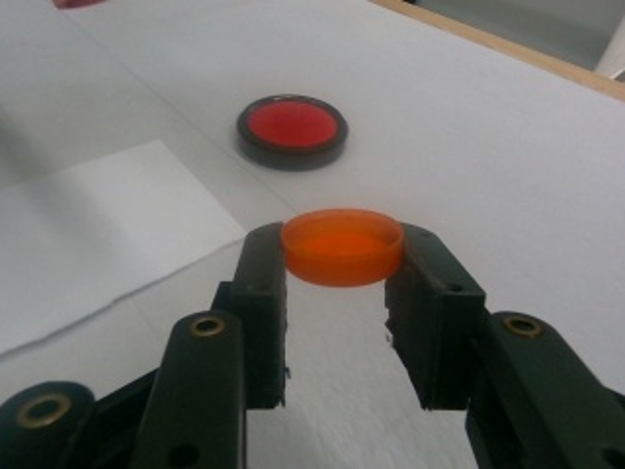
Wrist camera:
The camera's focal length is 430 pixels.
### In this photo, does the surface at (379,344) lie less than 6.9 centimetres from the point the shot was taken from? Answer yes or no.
no

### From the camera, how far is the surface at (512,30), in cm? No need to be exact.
152 centimetres

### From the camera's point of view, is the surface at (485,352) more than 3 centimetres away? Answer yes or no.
yes

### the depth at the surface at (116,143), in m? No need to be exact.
0.25 metres

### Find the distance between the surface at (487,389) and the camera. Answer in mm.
69 millimetres

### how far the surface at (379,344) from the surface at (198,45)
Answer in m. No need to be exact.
0.30 metres

